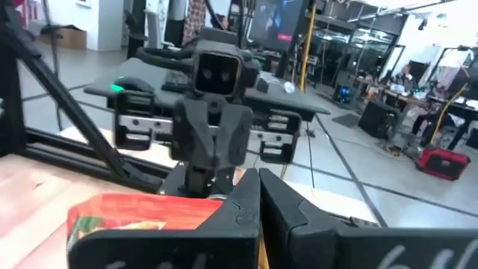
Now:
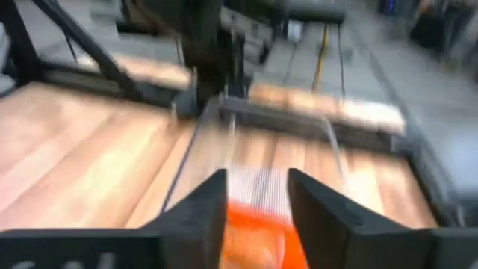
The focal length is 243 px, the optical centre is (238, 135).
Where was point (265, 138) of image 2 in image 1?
hidden
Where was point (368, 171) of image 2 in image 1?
hidden
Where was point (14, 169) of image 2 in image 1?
out of view
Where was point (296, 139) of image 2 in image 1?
hidden
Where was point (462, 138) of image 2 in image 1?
[414, 223]
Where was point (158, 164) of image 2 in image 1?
hidden
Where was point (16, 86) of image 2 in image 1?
out of view
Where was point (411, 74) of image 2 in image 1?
[364, 158]
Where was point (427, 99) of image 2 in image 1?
[380, 183]
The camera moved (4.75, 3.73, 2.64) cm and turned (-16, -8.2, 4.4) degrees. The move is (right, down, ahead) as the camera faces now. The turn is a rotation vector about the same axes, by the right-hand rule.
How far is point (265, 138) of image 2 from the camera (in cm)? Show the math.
Match in image 1: hidden, so can't triangulate
Estimated depth ≈ 44.0 cm
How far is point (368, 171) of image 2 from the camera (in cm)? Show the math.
Match in image 1: hidden, so can't triangulate
Estimated depth ≈ 40.4 cm
